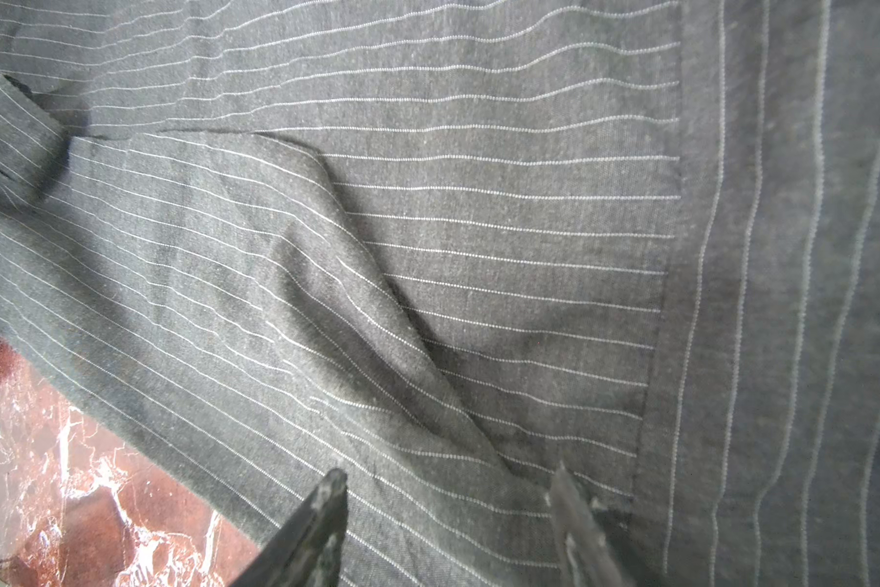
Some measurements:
- how far in front of the tool tip is the pinstripe shirt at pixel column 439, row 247, along the approach
Reply in plain English.
- 6.7 centimeters or so.
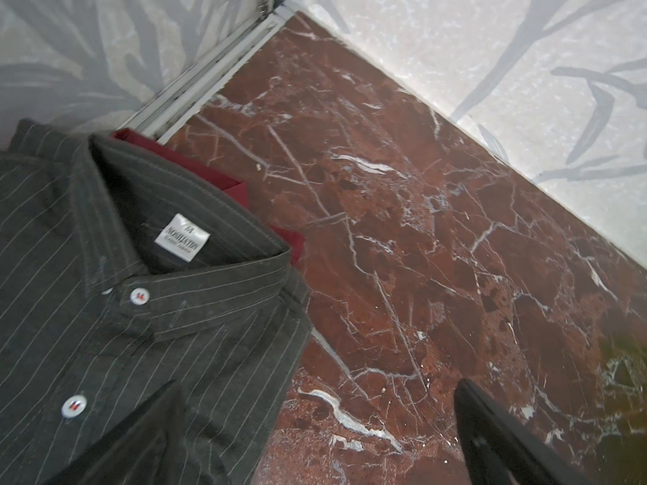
- how far in front of the tool tip is the charcoal pinstriped shirt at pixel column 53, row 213, along the approach
Reply in plain English.
- 13.4 centimeters or so.
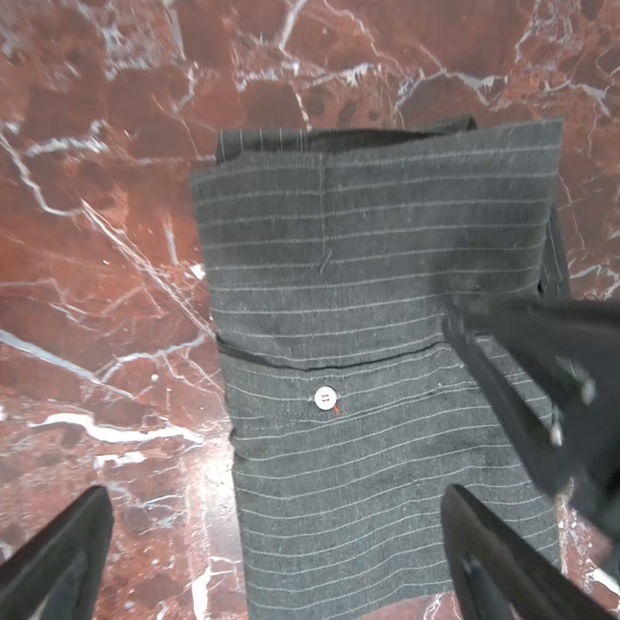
- how far in front of the tool tip is the striped cloth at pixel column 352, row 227, along the approach
Reply in plain English.
- 12.1 centimeters or so.
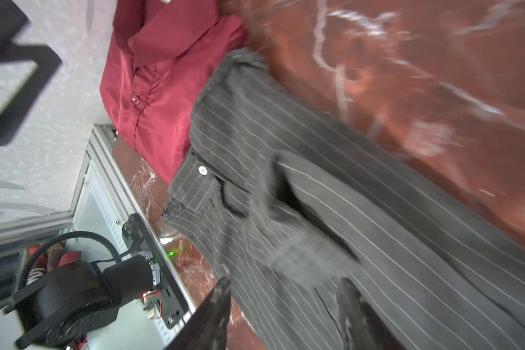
- how far in front of the tool tip is the pinstripe shirt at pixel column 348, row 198, along the approach
Reply in plain English.
- 6.0 centimeters or so.
